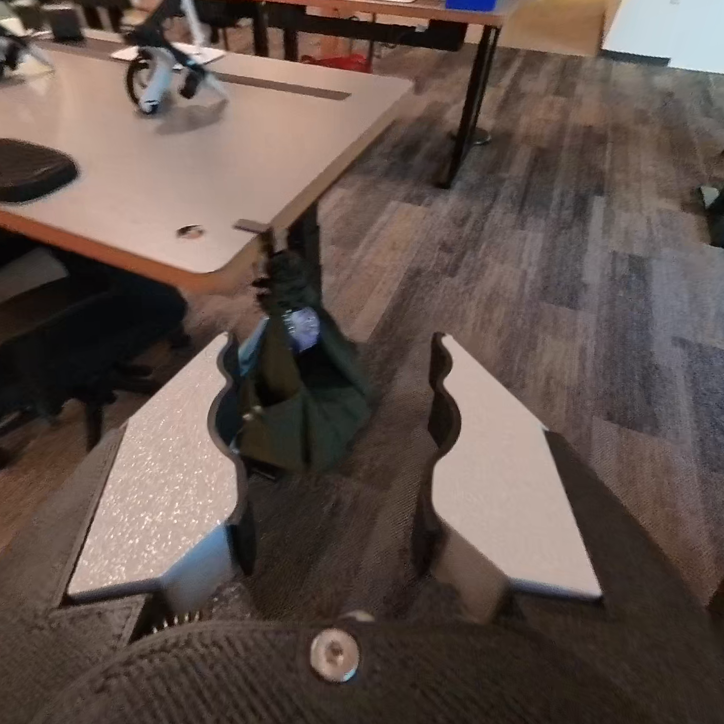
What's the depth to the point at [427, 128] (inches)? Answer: 110.3 inches
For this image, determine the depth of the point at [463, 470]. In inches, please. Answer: 3.2 inches
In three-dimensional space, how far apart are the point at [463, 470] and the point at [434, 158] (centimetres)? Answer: 273.7 centimetres
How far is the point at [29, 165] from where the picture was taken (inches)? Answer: 21.2 inches
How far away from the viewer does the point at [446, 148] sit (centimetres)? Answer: 259.8 centimetres
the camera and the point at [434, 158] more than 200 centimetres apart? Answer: Yes
